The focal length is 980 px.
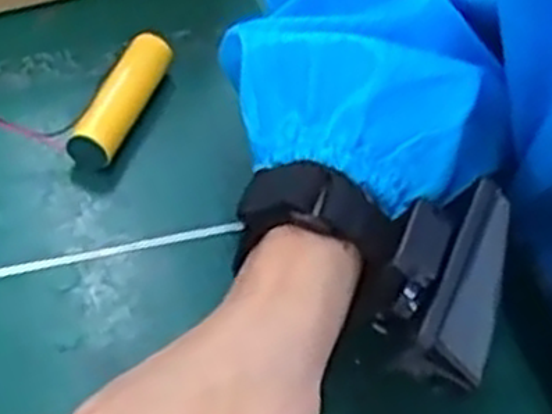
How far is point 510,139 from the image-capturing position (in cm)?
36.9

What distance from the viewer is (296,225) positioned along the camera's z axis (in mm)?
318

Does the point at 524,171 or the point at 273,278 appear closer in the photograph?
the point at 273,278

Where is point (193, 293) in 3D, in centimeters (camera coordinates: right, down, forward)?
(-3.4, 3.5, 40.0)

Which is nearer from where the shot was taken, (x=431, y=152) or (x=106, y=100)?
(x=431, y=152)

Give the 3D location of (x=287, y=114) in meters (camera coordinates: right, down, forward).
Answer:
(0.004, -0.032, 0.344)

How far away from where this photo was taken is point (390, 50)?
1.118 ft

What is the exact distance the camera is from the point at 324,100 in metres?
0.342

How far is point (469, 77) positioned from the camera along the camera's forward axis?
349mm

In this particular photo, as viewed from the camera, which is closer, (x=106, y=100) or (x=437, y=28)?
(x=437, y=28)

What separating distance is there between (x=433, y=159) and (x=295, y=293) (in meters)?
0.078

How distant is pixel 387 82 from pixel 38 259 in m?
0.167

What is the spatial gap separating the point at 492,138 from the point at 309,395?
0.138 meters

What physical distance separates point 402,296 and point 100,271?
14.2 cm

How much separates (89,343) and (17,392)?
0.033 meters

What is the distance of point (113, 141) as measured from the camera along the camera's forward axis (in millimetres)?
433

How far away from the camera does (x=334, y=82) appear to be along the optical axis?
0.341m

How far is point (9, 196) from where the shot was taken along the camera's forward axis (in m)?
0.424

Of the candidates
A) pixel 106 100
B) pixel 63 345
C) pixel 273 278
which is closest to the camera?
pixel 273 278

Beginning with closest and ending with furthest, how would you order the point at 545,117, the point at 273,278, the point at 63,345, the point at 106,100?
1. the point at 273,278
2. the point at 545,117
3. the point at 63,345
4. the point at 106,100

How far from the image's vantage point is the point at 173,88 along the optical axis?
1.550 feet

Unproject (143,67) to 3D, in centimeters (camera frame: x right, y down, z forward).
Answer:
(-6.2, -6.6, 45.6)
